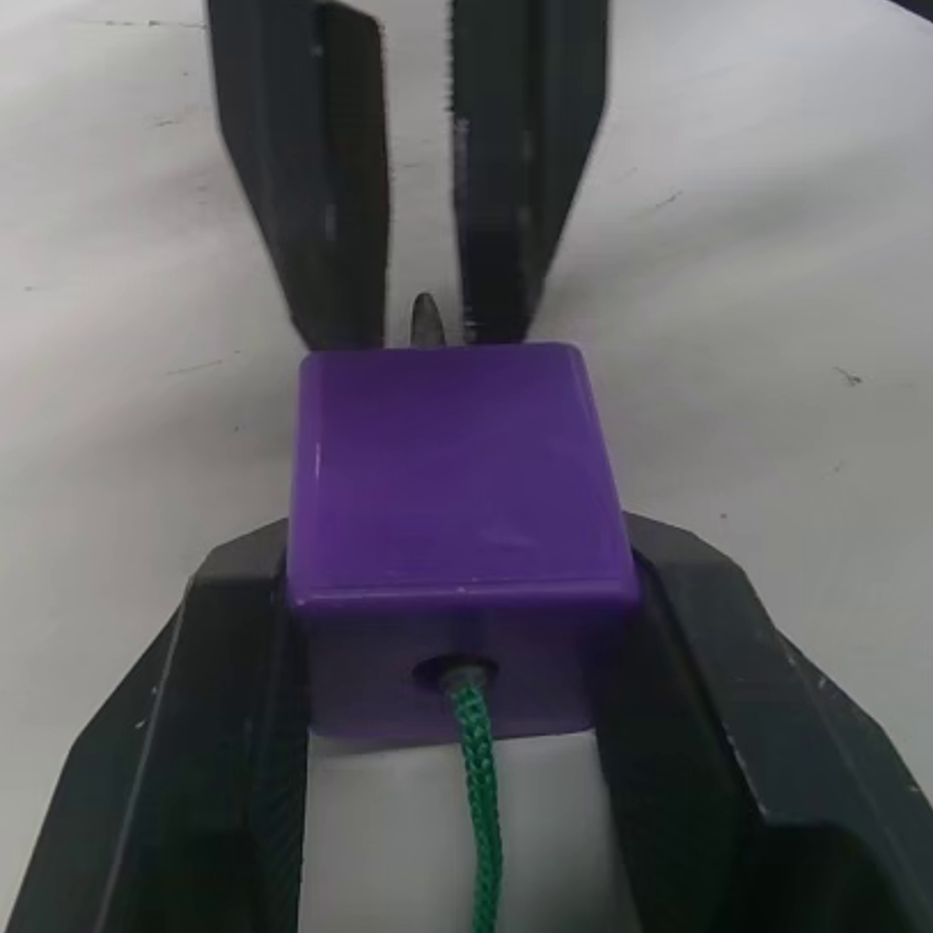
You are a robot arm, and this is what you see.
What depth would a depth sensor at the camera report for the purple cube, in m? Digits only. 0.076
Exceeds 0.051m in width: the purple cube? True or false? false
